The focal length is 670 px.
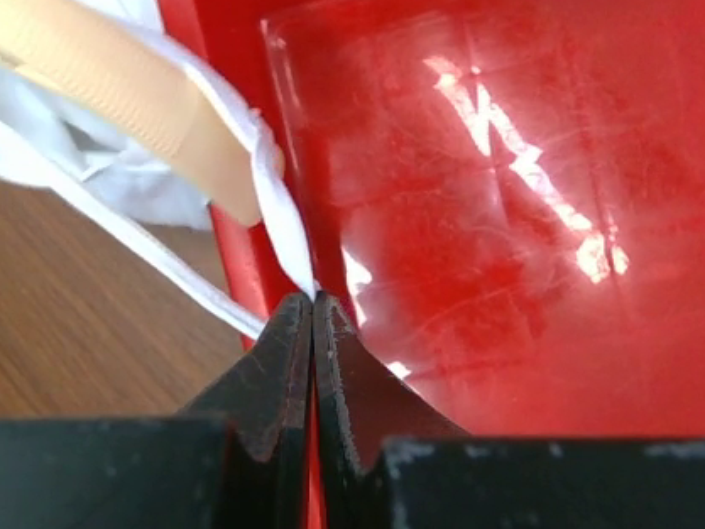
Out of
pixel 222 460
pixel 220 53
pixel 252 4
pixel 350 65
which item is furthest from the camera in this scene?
pixel 350 65

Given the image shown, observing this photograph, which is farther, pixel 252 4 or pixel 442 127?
pixel 442 127

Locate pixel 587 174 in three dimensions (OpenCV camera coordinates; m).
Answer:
(0.097, -0.037, 0.277)

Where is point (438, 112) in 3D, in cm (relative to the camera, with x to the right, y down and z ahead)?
(3.6, -6.4, 27.9)

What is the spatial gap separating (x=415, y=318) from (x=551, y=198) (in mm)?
77

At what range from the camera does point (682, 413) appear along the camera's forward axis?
288mm

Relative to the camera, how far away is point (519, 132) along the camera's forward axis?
10.91 inches

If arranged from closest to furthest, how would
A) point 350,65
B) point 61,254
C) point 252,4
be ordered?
point 252,4 → point 350,65 → point 61,254

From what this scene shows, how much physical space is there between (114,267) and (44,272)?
0.035 m

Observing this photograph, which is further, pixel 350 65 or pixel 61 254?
pixel 61 254

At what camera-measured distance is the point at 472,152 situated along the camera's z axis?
28.0 centimetres

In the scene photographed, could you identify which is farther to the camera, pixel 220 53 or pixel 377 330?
pixel 377 330

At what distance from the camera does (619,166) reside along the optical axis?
0.905ft

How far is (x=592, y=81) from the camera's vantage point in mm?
272

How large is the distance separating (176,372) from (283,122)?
12.6cm

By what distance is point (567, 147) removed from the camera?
0.277 meters

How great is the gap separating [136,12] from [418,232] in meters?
0.156

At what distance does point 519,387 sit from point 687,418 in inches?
2.75

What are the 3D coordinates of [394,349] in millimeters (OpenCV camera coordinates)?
(18, 36, 295)

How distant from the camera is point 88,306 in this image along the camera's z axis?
0.310m

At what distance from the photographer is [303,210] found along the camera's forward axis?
11.37 inches

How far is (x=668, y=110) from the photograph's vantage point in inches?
10.67

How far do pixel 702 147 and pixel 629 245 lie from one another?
0.048 meters
